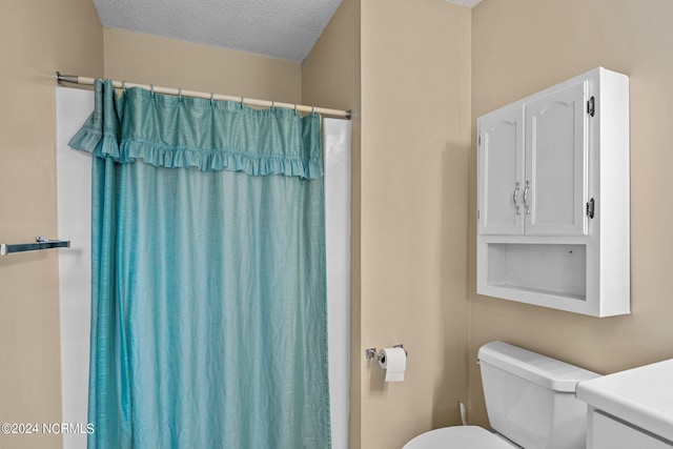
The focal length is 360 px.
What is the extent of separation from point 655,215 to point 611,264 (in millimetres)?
203

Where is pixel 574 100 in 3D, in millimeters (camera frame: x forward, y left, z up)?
(1187, -781, 407)

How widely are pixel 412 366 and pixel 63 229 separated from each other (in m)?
1.56

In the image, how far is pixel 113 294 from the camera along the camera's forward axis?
4.57ft

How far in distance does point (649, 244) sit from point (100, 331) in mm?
1911

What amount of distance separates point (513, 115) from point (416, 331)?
1.04m

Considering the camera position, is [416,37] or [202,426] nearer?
[202,426]

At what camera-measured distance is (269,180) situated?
1613 mm

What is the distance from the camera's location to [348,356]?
1710mm

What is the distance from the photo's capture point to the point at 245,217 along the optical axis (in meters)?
1.56

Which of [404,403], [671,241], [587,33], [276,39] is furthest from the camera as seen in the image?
[276,39]

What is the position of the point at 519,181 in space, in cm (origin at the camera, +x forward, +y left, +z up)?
(138, -70, 16)

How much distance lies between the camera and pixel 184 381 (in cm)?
146

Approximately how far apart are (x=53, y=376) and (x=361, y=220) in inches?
49.8

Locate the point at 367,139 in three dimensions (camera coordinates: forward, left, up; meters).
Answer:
(1.64, -0.14, 0.39)

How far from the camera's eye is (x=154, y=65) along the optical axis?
2.17 m

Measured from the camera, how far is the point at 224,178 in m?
1.53

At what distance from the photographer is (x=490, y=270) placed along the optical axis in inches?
62.7

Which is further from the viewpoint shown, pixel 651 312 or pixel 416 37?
pixel 416 37

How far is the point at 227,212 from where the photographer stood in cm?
153

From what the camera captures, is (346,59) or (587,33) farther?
(346,59)

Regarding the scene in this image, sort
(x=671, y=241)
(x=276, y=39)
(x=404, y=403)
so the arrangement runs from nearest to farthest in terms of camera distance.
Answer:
(x=671, y=241), (x=404, y=403), (x=276, y=39)

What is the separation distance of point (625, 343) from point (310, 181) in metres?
1.32
